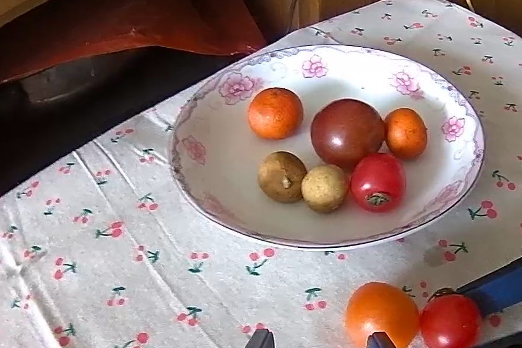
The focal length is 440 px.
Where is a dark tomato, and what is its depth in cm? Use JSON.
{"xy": [348, 132], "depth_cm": 23.0}
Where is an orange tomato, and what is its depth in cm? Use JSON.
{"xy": [379, 314], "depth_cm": 18.0}
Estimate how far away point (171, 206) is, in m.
0.246
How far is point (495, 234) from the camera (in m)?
0.232
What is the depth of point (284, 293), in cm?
21.4
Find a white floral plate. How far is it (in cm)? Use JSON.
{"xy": [459, 184], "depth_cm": 21.5}
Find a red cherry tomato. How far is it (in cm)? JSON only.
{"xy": [450, 324], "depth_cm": 17.6}
